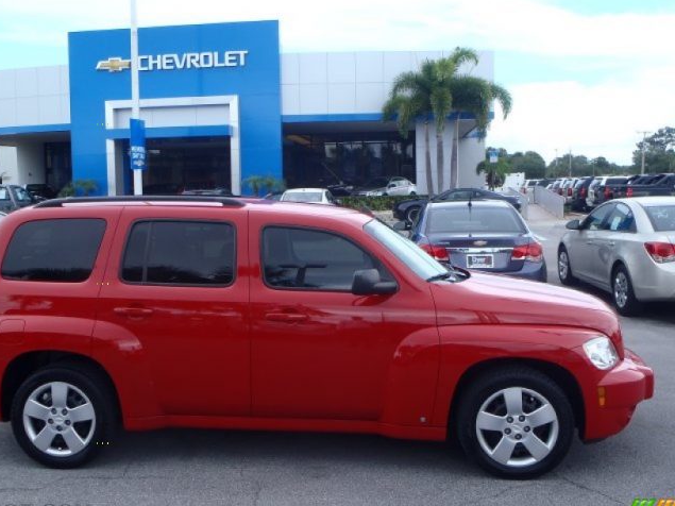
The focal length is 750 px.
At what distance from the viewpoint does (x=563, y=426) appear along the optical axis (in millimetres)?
4697

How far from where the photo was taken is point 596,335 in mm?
4807

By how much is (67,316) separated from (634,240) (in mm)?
7497

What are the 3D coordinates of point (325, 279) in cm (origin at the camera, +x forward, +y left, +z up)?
(486, 8, -17)

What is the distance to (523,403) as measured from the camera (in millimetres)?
4723

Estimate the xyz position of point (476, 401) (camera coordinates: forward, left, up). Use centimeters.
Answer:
(470, -86, -92)

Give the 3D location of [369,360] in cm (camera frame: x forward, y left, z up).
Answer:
(473, -20, -68)

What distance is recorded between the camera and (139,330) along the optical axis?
4.82 metres

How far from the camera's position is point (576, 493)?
4.60 metres

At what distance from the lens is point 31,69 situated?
38265 millimetres

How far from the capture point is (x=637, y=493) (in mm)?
4619

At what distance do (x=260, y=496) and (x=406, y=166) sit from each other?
42.4 metres

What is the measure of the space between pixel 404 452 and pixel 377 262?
1378 millimetres

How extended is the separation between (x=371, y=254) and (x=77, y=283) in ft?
6.46

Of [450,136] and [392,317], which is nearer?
[392,317]

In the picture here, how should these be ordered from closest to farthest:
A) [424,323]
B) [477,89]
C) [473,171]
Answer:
[424,323]
[477,89]
[473,171]

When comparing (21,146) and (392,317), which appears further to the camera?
(21,146)

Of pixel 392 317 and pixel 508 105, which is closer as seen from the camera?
pixel 392 317

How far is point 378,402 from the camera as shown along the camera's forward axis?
15.6ft

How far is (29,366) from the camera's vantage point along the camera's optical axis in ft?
16.8

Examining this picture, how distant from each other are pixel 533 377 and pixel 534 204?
35.4 meters

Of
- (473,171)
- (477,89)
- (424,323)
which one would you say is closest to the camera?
(424,323)

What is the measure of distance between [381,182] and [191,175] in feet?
36.5
